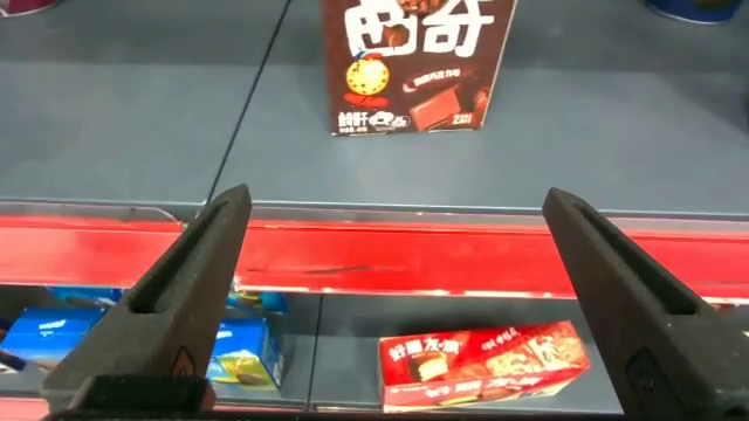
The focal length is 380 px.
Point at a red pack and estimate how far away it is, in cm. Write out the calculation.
Pixel: (486, 368)
Opposite edges: (381, 376), (587, 356)
Span in the image = √((587 - 381)² + (376 - 356)²) = 207 px
Physical span ≈ 25.0 cm
Depth = focal length × physical span / span in the image = 380 × 25.0 / 207 = 45.9 cm
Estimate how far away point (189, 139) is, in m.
0.235
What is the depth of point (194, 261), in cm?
8.8
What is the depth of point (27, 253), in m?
0.206
